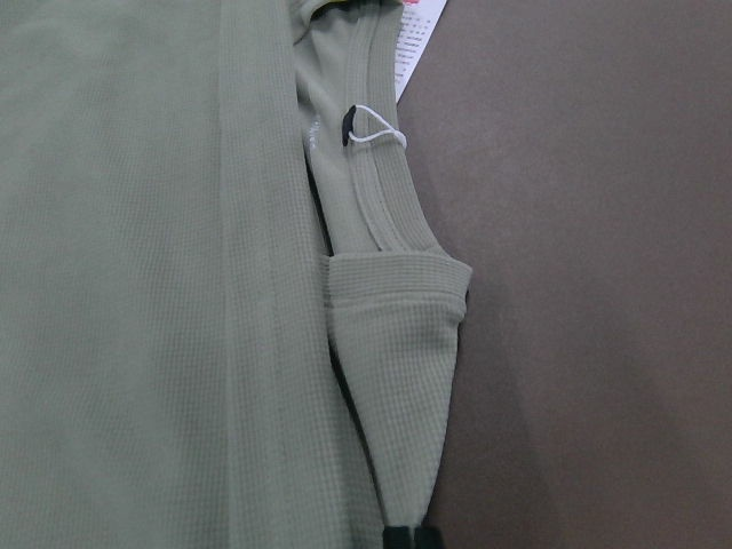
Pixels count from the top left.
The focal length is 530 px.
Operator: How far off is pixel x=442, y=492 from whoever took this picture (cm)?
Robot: 18.3 centimetres
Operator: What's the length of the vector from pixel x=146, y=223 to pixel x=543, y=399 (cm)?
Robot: 18.7 centimetres
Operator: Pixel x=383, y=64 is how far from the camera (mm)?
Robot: 269 millimetres
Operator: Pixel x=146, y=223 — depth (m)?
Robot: 0.244 metres
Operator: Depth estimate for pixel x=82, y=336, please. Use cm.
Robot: 22.3 centimetres
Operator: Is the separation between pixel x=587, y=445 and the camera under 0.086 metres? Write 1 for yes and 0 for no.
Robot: 0
